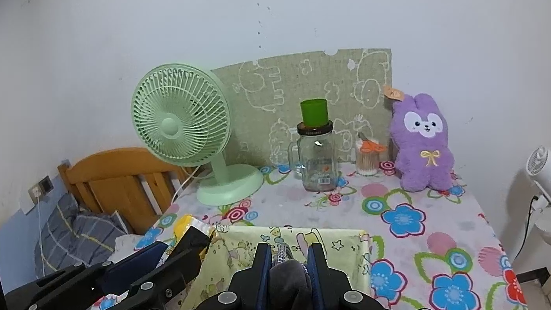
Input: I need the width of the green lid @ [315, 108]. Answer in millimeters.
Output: 50 millimeters
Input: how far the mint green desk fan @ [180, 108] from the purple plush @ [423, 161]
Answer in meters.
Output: 0.467 meters
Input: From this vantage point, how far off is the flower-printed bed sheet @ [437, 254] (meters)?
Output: 0.310 meters
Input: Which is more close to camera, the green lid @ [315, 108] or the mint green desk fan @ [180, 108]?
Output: the mint green desk fan
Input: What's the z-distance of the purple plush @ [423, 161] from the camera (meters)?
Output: 0.426 meters
